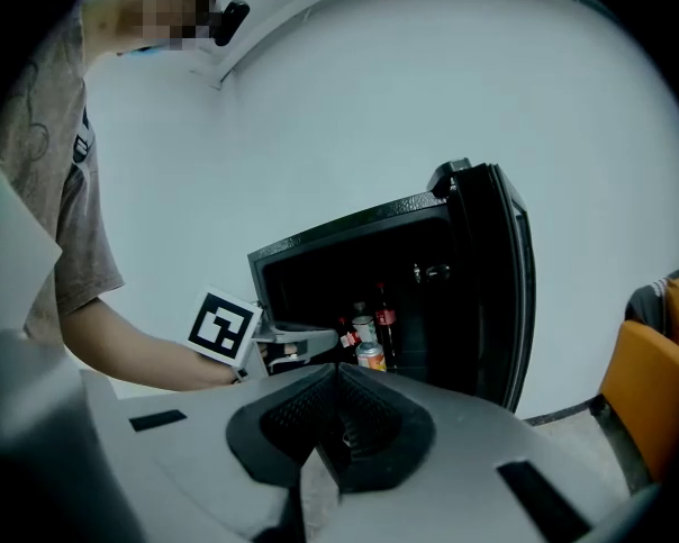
From the point at (352, 218), how far is the point at (369, 355) in centimetres? Tell me briefly.

Estimated: 29.5 cm.

Compute the depth of the point at (369, 355) in camera coordinates. Measure in centimetres. Answer in a sentence.

It's 35.4 cm away.

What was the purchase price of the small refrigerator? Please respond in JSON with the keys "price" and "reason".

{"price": null, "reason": "The purchase price cannot be determined from the photo."}

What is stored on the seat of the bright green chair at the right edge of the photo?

The chair at the right edge is orange-yellow rather than green, and no item can be clearly seen stored on its seat.

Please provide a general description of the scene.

The photo shows an open, dark small refrigerator containing several drinks, set against a pale wall. A person in a short-sleeved top stands on the left, near a black-and-white square marker, and part of an orange-yellow chair is visible on the right. The grey and black jaws of a gripper occupy the foreground.

Along the viewing direction, how far away is the point at (352, 218) in centimetres? Tell me briefly.

About 22.4 cm from the camera.

